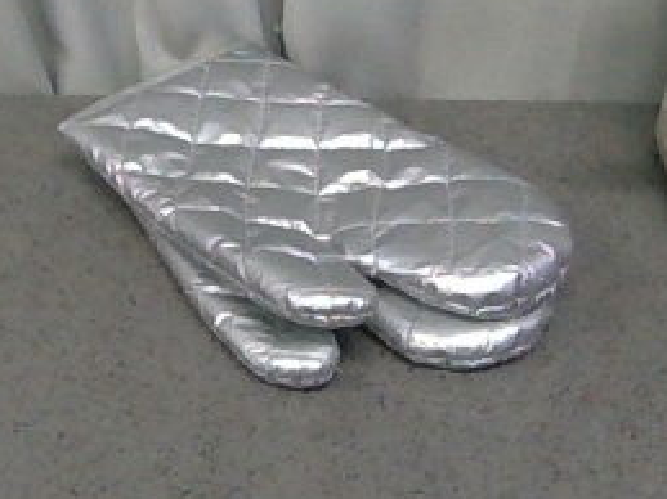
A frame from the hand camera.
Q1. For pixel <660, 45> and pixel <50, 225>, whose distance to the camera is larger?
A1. pixel <660, 45>

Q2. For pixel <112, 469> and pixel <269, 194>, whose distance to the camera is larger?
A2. pixel <269, 194>

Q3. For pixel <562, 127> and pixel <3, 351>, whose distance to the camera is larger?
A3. pixel <562, 127>

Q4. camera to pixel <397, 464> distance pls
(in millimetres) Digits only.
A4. 450

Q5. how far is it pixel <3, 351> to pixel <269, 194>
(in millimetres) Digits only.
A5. 154

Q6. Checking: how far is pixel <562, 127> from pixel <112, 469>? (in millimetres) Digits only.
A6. 381

